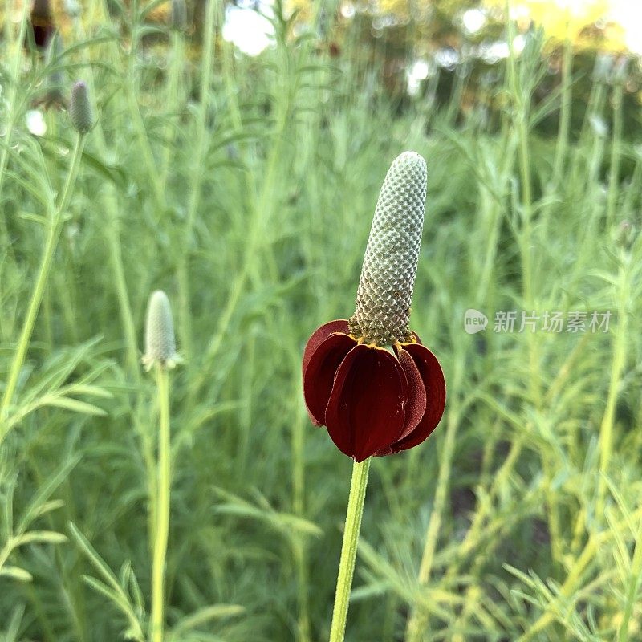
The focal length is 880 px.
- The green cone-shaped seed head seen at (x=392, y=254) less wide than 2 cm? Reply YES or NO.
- YES
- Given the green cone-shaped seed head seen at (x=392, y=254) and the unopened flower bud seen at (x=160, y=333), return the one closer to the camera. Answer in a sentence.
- Comparing the green cone-shaped seed head seen at (x=392, y=254) with the unopened flower bud seen at (x=160, y=333), the nearer to the camera is the green cone-shaped seed head.
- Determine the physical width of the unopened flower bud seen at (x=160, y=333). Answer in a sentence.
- The unopened flower bud seen at (x=160, y=333) has a width of 0.7 cm.
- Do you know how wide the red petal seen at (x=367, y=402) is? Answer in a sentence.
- The real-world width of the red petal seen at (x=367, y=402) is close to 1.3 cm.
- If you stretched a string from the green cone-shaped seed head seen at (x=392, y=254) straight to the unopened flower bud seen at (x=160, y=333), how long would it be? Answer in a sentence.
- Taking depth into account, the green cone-shaped seed head seen at (x=392, y=254) and the unopened flower bud seen at (x=160, y=333) are 8.2 cm apart.
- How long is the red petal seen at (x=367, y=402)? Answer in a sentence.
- The object referred to as the red petal seen at (x=367, y=402) is roughly 2.0 cm long.
